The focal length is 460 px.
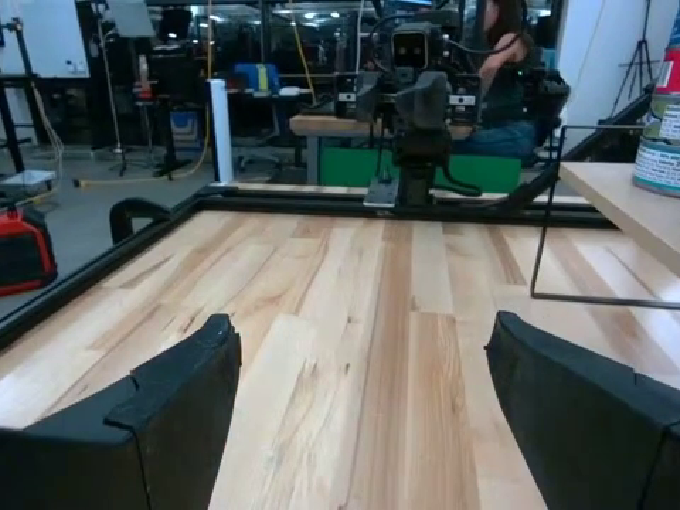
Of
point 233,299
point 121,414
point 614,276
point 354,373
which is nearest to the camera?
point 121,414

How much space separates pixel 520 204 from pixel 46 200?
3.349 m

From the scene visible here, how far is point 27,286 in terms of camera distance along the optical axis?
7.016ft

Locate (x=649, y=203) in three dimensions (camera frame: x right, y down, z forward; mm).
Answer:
(209, -35, 317)

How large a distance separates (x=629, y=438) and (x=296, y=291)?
15.31 inches

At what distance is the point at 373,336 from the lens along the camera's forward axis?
1.247ft

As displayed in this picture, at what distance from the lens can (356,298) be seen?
1.423 feet

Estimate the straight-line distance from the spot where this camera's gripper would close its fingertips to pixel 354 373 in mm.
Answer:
238

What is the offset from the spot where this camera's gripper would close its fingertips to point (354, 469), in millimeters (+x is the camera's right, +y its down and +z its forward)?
(3, 104, 154)

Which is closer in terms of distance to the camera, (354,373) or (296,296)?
(354,373)

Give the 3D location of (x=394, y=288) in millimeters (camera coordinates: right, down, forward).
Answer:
(53, 32, 450)

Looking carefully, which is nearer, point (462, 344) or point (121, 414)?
point (121, 414)

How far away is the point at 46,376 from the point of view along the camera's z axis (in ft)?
1.090

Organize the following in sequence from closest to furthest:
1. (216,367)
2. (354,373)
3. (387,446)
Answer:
(216,367) < (387,446) < (354,373)

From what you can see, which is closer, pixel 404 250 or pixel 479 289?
pixel 479 289

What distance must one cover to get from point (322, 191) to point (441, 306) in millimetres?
339

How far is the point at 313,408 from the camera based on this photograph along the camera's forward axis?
1.007 feet

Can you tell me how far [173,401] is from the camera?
6.7cm

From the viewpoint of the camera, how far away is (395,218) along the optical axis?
2.026 ft

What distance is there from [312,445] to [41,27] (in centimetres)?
439.5

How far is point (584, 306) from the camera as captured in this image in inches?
16.64

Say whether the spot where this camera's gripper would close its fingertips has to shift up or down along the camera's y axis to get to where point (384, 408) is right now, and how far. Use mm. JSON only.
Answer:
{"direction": "down", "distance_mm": 83}

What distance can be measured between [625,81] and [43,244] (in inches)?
179.73

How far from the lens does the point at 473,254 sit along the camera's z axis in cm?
51.9

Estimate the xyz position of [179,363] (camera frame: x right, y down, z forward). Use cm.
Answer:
(-2.8, 1.9, 7.8)

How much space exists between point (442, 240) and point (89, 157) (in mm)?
4232

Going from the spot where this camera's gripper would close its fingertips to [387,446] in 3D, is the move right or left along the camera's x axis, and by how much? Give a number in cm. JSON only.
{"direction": "right", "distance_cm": 2.3}
